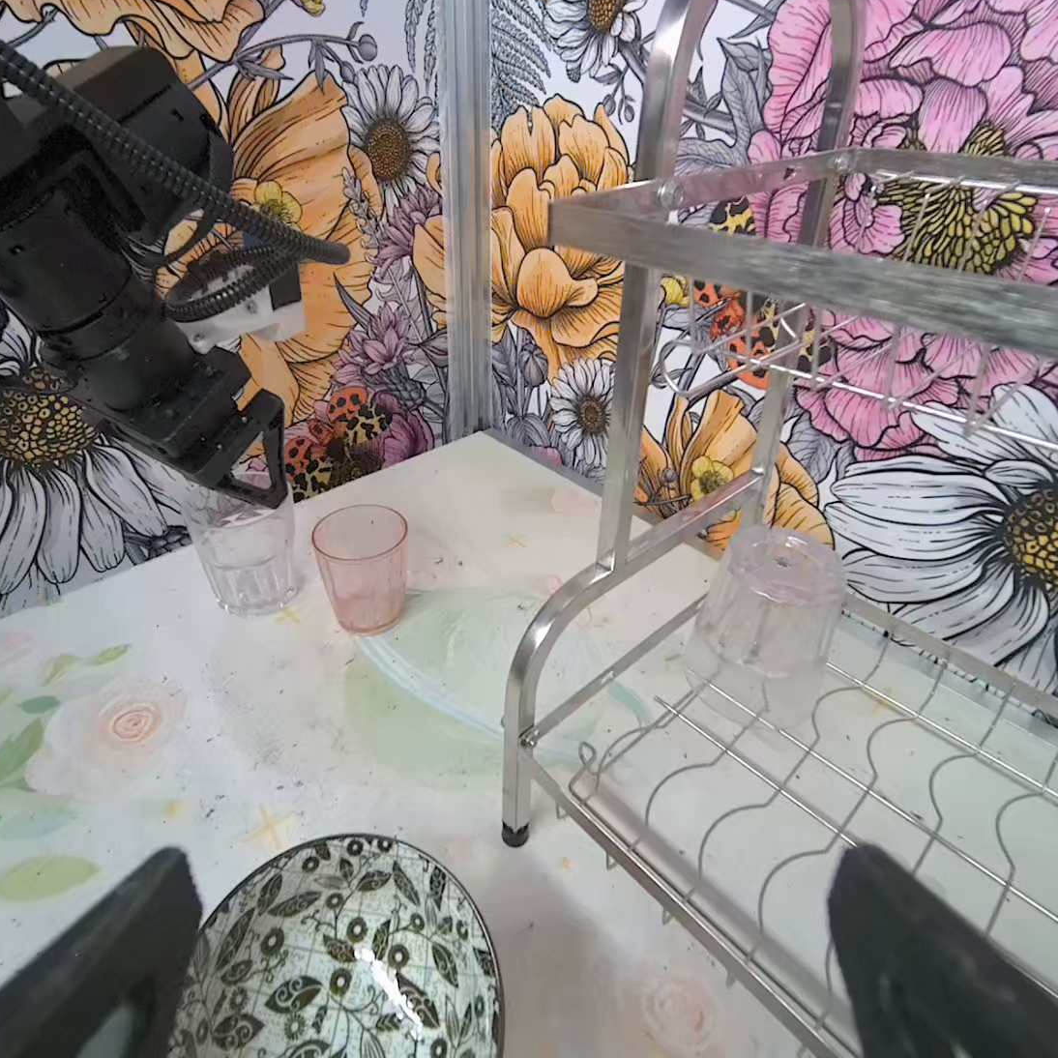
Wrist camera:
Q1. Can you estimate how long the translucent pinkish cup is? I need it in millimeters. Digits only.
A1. 98

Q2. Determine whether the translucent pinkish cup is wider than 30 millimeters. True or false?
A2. True

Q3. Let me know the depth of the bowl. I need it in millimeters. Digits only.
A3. 277

